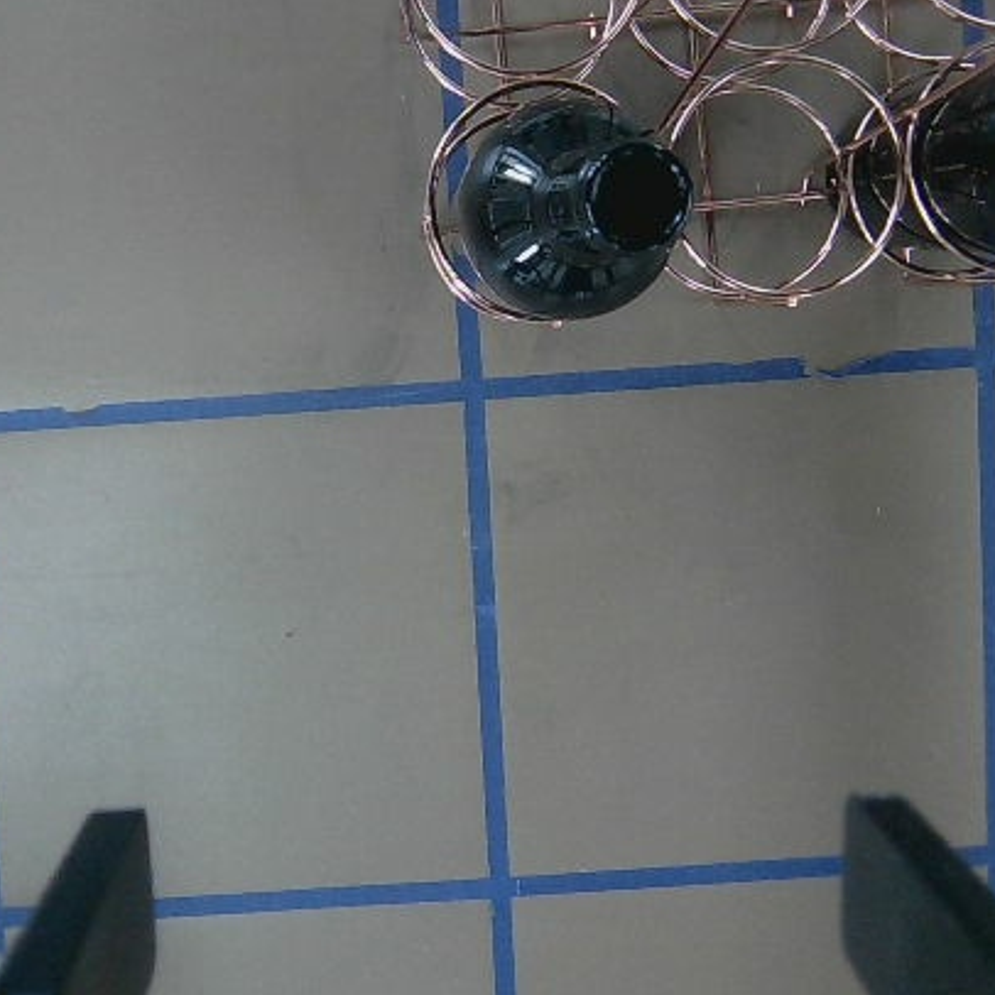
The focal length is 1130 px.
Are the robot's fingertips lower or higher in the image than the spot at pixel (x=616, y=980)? Higher
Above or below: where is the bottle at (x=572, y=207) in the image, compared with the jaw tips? Above
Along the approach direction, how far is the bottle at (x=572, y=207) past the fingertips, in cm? About 13.0cm
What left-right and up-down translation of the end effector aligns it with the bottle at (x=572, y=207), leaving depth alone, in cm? Right by 2.9cm / up by 9.7cm
